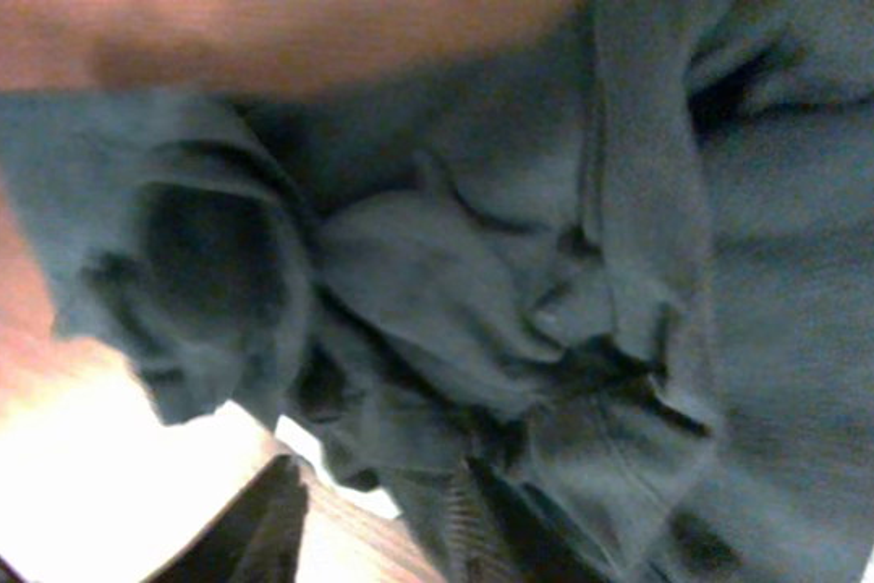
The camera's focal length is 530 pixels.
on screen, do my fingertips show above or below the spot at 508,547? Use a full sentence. The fingertips appear above the spot at 508,547 in the image.
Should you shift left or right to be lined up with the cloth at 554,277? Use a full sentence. With respect to the fingers, the cloth at 554,277 is located on the right.
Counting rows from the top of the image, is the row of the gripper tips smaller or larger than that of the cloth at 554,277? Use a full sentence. The row number is larger for the gripper tips.
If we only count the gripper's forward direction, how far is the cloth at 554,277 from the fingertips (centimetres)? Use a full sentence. Only counting the approach direction, the cloth at 554,277 is forward of the fingertip plane by 7.3 centimetres.
